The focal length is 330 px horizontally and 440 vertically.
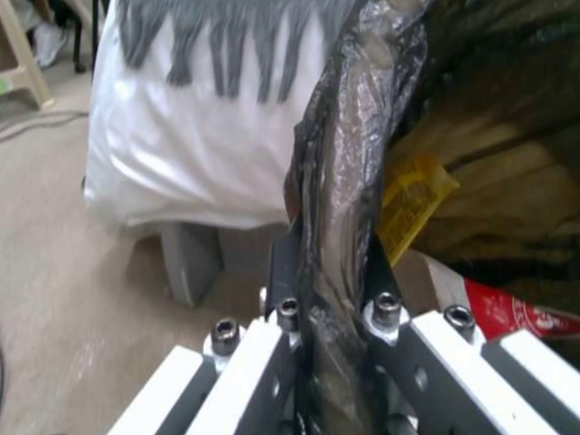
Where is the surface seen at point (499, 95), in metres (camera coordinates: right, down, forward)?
(0.111, -0.049, 0.176)

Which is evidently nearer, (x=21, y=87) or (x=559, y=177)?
(x=559, y=177)

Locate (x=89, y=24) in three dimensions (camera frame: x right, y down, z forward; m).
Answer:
(-1.025, -0.738, 1.688)

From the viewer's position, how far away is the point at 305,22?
0.41 m

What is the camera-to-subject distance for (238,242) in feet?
2.48

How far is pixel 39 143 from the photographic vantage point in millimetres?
1256

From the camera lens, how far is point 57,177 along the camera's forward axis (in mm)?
1091

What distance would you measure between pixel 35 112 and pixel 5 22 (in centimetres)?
27.5

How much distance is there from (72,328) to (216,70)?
0.53 meters

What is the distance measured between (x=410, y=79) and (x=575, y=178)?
0.465 ft

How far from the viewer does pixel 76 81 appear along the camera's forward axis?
1.72m

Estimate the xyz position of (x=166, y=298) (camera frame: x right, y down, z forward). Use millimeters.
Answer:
(-275, 136, 745)

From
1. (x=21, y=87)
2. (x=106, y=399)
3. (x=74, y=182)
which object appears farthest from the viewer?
(x=21, y=87)

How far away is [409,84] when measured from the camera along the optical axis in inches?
4.88

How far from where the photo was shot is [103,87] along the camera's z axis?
548 millimetres

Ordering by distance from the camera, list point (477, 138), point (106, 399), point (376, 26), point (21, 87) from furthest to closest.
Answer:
point (21, 87), point (106, 399), point (477, 138), point (376, 26)

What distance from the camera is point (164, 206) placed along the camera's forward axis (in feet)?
1.90

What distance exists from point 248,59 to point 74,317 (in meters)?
0.58

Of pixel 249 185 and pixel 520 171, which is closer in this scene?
pixel 520 171

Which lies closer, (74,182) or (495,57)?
(495,57)

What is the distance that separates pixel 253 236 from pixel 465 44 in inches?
23.83

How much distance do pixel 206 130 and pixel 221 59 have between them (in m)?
0.08

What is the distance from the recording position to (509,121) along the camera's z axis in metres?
0.18
